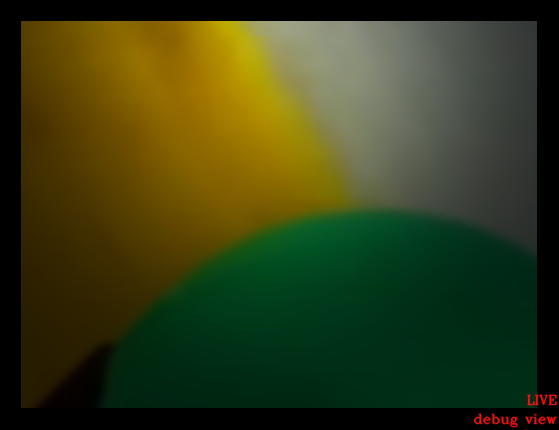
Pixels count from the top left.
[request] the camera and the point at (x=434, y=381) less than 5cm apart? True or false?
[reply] false
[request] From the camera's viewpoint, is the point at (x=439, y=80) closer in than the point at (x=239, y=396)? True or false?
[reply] false
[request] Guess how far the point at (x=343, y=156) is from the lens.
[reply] Maybe 33.0cm.
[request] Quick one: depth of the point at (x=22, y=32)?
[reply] Around 32.9cm.
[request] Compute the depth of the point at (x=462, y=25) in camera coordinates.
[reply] Roughly 31.9cm.
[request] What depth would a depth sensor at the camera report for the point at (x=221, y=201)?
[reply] The depth is 33.1cm.
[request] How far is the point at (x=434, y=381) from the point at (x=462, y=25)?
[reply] Estimated: 24.5cm.
